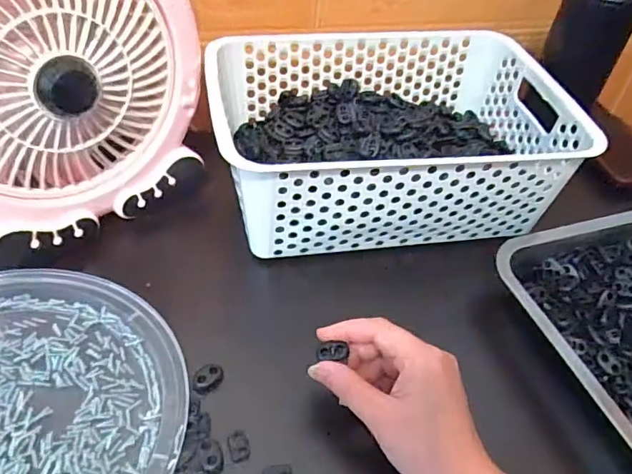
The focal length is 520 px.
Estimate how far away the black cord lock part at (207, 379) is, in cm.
36.4
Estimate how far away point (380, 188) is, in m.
0.446
